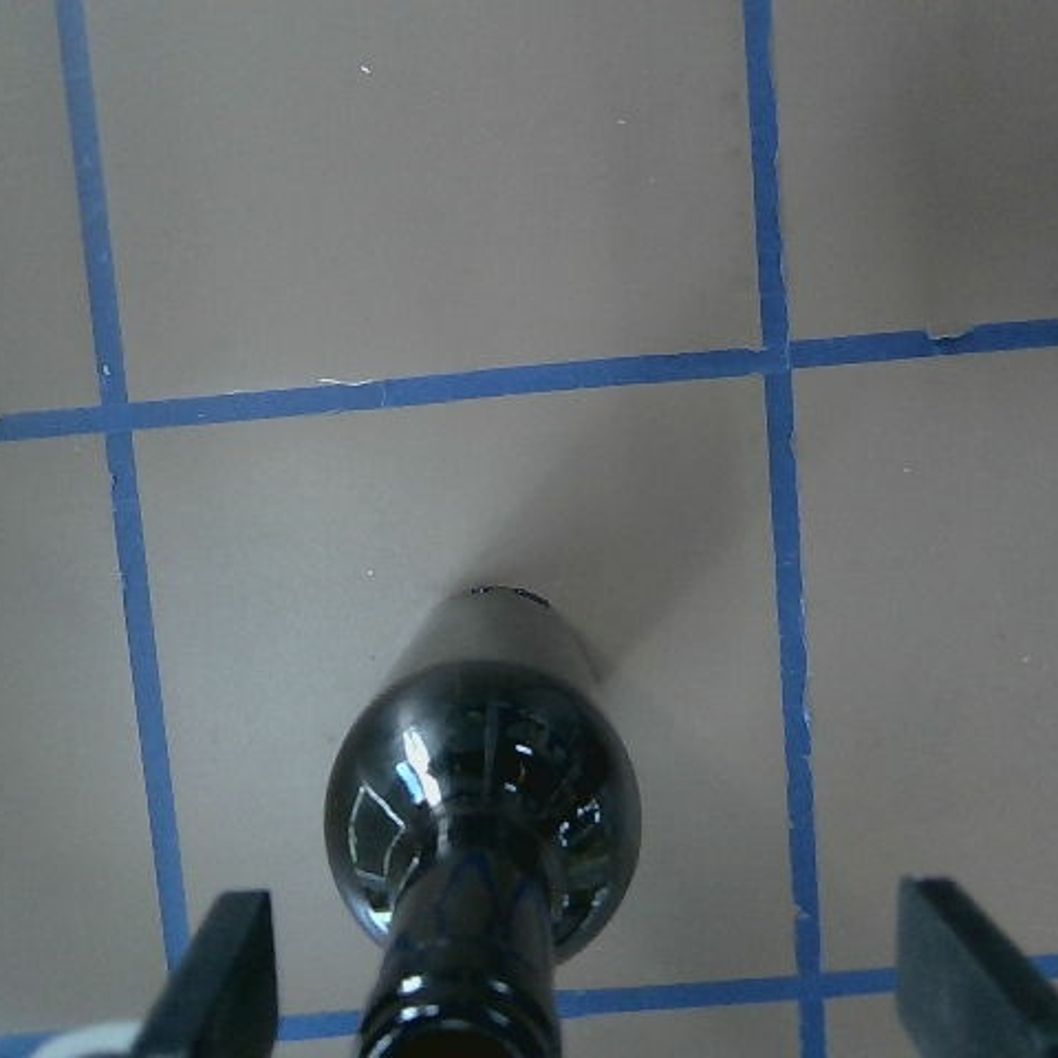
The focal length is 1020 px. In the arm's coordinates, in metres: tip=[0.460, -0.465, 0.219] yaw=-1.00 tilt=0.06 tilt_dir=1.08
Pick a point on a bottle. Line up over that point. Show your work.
Bottle: pixel (488, 818)
Going straight down, the gripper lands at: (568, 795)
Offset right in the picture ≈ -0.017 m
Offset up in the picture ≈ 0.000 m
Picture right, in the arm's axes = (cos(yaw), sin(yaw)) = (cos(-1.00), sin(-1.00)) = (0.540, -0.841)
Picture up, in the arm's axes = (-sin(yaw), cos(yaw)) = (0.841, 0.540)
Move = offset right * picture right + offset up * picture up = -0.017 * (0.540, -0.841) + 0.000 * (0.841, 0.540) = (-0.009, 0.014) m
New position = tip + move = (0.460, -0.465) + (-0.009, 0.014) = (0.451, -0.451) m
Distance to move = sqrt((-0.009)^2 + 0.014^2) = 0.017 m
Lined up already (within 0.02 m)? 0.017 < 0.02, so yes
